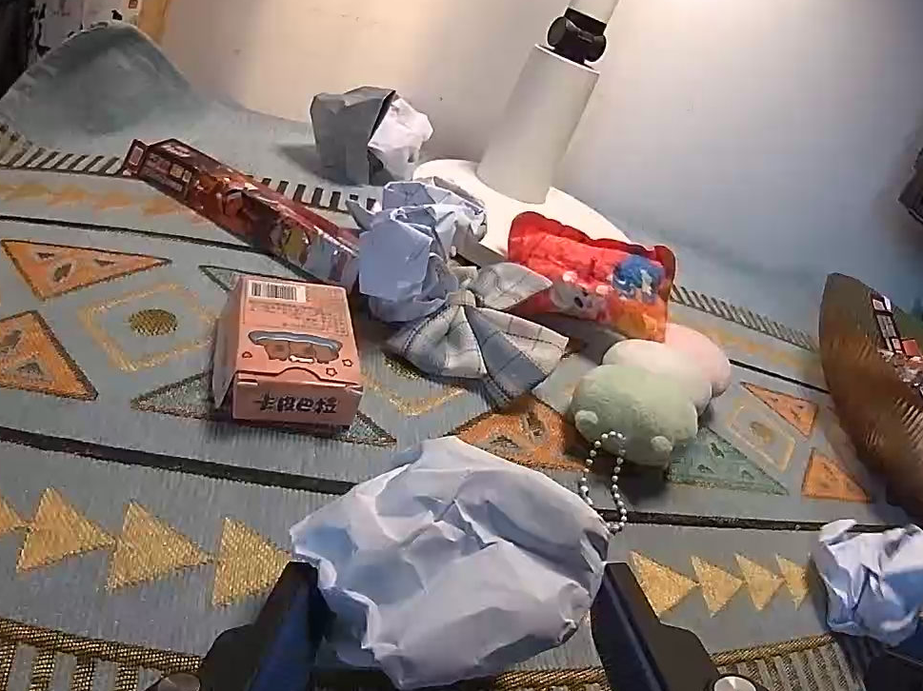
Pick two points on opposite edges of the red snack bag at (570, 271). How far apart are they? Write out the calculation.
Actual size ≈ 8.4 cm
Endpoints: (505, 255), (669, 297)
Size in the image = √((669 - 505)² + (297 - 255)²) = 169 px
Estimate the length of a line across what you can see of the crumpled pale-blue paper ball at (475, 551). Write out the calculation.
Actual size ≈ 5.6 cm
Endpoints: (335, 617), (582, 501)
Size in the image = √((582 - 335)² + (617 - 501)²) = 273 px
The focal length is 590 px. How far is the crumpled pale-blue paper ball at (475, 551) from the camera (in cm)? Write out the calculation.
Depth = focal length × actual size / size in the image = 590 × 5.6 / 273 = 12.1 cm
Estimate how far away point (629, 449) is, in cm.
21.1
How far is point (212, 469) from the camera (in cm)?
16.2
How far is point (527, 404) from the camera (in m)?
0.237
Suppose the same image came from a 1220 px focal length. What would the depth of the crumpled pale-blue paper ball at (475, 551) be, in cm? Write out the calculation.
Depth = focal length × actual size / size in the image = 1220 × 5.6 / 273 = 25.0 cm
